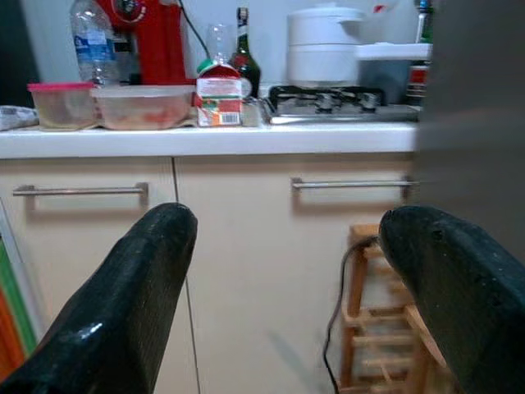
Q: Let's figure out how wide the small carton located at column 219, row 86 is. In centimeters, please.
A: 6.9
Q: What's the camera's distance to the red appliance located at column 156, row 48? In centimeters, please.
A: 73.5
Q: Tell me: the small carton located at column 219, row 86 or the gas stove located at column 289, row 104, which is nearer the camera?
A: small carton
